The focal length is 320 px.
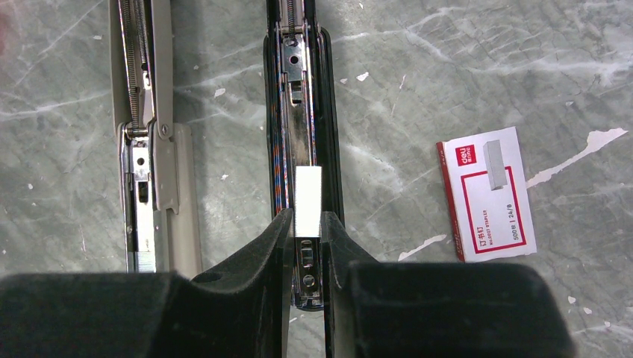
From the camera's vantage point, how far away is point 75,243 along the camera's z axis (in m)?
0.196

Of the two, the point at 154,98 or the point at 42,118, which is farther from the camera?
the point at 42,118

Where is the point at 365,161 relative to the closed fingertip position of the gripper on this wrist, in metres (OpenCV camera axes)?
(0.030, -0.028, 0.035)

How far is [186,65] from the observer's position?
187mm

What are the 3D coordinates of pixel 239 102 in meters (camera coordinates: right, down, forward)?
(-0.047, -0.043, 0.186)

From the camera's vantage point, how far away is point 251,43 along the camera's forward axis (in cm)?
18.5

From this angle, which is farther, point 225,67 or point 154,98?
point 225,67

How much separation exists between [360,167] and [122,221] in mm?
146

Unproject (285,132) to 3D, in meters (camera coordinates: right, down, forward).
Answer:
(-0.018, -0.022, 0.159)

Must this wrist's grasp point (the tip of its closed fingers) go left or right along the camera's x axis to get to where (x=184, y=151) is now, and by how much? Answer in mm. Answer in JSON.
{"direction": "left", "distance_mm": 72}

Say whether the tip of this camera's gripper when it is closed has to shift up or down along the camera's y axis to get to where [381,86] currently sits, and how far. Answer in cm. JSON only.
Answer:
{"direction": "up", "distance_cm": 7.0}

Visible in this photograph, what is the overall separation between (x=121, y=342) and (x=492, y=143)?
0.179m

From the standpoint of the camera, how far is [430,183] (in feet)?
0.601

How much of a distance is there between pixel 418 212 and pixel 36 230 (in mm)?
230

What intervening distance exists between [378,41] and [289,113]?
7.0cm

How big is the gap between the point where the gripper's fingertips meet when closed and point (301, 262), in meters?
0.025

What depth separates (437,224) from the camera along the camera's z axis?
18.4 centimetres

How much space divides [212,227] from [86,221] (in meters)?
0.078

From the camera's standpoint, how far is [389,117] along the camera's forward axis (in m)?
0.183

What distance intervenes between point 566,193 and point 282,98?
0.165m

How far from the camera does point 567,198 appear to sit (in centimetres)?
18.0

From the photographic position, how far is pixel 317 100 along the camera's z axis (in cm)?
15.9

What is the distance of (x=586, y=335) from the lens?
0.183 m

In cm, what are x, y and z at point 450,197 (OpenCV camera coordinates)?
(7.0, 1.1, 17.7)
